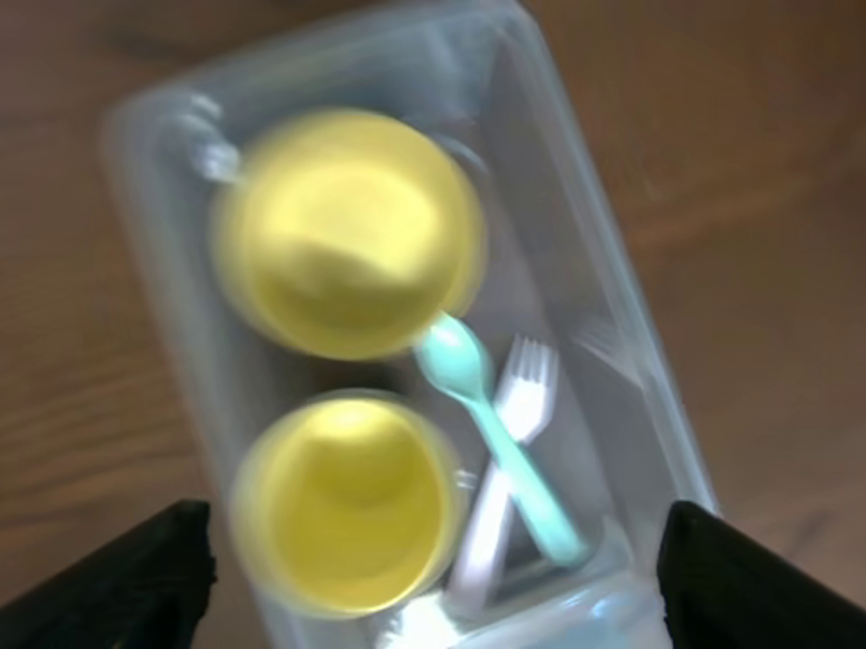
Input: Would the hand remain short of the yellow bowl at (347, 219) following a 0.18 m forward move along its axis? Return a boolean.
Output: true
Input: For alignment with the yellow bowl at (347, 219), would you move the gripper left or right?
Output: left
